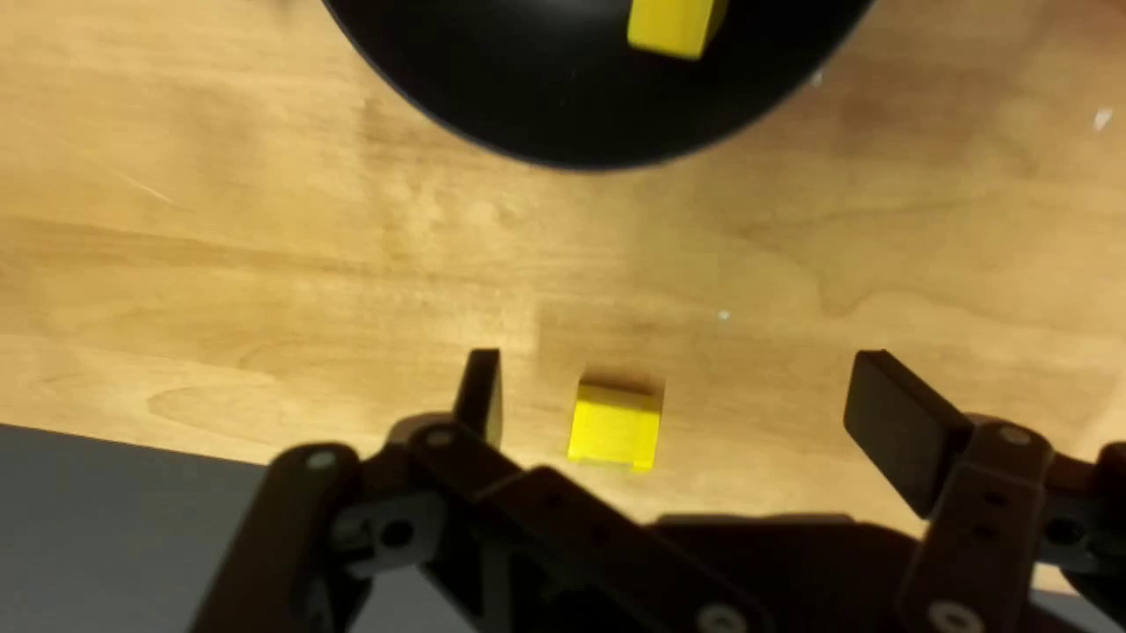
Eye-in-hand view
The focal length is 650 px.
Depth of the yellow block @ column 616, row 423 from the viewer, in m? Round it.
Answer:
0.30 m
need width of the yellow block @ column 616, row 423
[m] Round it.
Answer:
0.04 m
